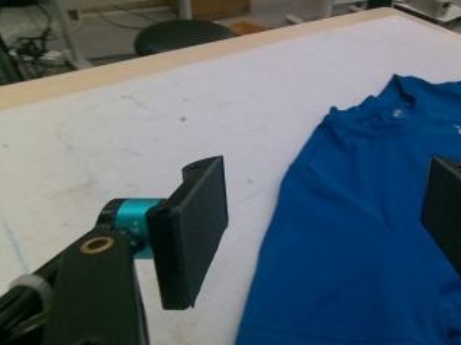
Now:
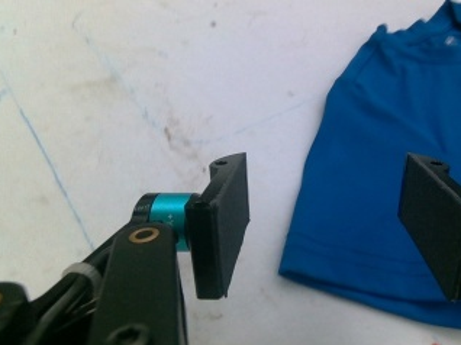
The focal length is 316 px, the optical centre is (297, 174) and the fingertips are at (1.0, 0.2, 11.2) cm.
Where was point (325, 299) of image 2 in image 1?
out of view
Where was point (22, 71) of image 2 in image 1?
[8, 185]
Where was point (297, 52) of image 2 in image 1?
[257, 140]
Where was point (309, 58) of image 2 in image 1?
[268, 144]
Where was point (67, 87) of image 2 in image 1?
[48, 196]
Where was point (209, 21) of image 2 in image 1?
[179, 116]
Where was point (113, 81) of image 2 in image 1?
[90, 186]
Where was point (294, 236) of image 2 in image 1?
[247, 327]
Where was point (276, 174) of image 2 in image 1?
[232, 263]
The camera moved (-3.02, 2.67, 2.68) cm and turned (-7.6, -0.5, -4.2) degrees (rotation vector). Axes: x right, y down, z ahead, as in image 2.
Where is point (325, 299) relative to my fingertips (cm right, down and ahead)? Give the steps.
In image 1: out of view, so can't triangulate
Estimated depth ~ 14.1 cm
Right of the camera = (x - centre x) * depth / focal length = (325 - 297) * 14.1 / 316 = 1.2 cm
Down from the camera = (y - centre y) * depth / focal length = (299 - 174) * 14.1 / 316 = 5.6 cm
Offset = (right, down, depth) - fingertips = (1.2, 5.6, 14.1) - (1.0, 0.2, 11.2) = (0.2, 5.4, 2.9) cm
Would the fingertips close on that exact spot? no
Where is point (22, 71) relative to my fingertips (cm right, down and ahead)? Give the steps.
In image 1: (8, 185)
Lens distortion: small
With the camera's turn undone = (8, 185) rotated by (7.6, 0.5, 4.2) degrees = (12, 122)
Parallax in y = 122 - 71 = 51 px
Pixels from centre = 122 - 174 = -52 px
Depth = (focal length * move down - pixels from centre * move ahead) / parallax = (316 * 2.67 - (-52) * 2.68) / 51 = (843.72 - (-139.36)) / 51 = 983.08 / 51 = 19.3 cm
Right of the camera ~ -17.0 cm
Down from the camera ~ -6.3 cm
Offset = (right, down, depth) - fingertips = (-17.0, -6.3, 19.3) - (1.0, 0.2, 11.2) = (-18.0, -6.5, 8.1) cm
Would the fingertips close on that exact spot? no
